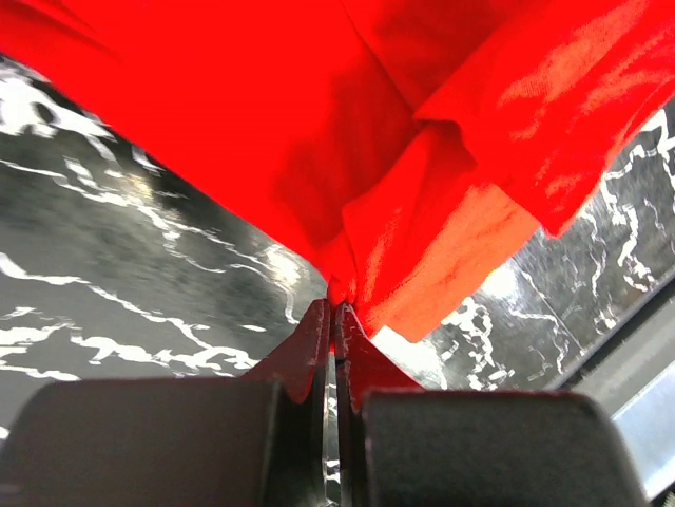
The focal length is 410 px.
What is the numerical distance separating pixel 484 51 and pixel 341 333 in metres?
0.096

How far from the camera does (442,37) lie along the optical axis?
6.37 inches

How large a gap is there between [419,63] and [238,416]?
169 millimetres

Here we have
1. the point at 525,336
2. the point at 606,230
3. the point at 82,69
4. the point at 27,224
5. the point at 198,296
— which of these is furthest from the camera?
the point at 525,336

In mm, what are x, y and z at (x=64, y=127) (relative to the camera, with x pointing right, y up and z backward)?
(-100, 47, -148)

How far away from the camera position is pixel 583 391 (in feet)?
1.365

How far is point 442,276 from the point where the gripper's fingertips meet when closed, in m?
0.048

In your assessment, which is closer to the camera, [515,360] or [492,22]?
[492,22]

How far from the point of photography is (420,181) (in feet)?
0.458

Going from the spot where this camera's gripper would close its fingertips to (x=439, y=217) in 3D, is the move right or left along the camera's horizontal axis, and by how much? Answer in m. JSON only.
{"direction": "right", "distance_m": 0.035}

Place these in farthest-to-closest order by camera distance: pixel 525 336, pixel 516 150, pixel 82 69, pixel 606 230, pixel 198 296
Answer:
pixel 525 336
pixel 606 230
pixel 198 296
pixel 82 69
pixel 516 150

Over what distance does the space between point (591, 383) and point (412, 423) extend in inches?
18.58

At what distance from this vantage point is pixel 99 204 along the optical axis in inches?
6.51

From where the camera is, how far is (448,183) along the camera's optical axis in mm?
134

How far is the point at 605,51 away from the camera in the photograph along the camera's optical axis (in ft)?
0.384

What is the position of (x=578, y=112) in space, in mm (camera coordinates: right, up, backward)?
(70, 42, -119)

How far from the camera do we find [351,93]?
0.571 feet

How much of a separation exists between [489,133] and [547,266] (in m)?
0.209

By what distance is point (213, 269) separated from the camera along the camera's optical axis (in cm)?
19.9

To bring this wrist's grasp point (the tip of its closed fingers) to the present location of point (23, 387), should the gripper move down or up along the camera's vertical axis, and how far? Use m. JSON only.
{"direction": "down", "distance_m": 0.042}

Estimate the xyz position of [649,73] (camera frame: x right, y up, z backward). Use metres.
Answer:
(0.094, 0.056, -0.123)

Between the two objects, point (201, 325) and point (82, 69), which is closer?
point (82, 69)

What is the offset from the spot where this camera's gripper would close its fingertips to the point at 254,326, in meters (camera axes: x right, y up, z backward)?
(-0.044, -0.019, -0.075)

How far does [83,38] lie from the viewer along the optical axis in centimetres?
13.5

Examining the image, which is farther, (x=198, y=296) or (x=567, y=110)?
(x=198, y=296)

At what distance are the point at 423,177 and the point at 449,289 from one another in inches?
2.25

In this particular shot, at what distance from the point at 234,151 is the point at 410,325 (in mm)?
104
